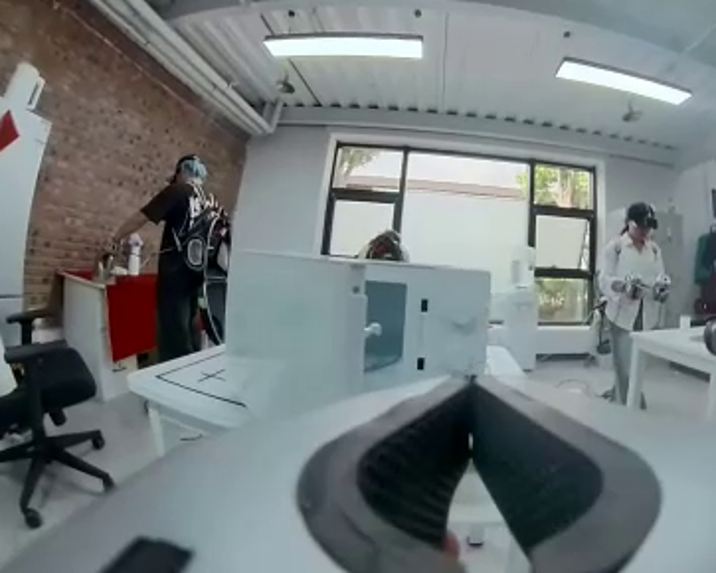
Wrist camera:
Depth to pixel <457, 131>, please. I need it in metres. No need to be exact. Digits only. 3.0
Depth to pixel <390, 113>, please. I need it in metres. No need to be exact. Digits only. 3.1
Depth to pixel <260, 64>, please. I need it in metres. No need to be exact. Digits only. 2.6
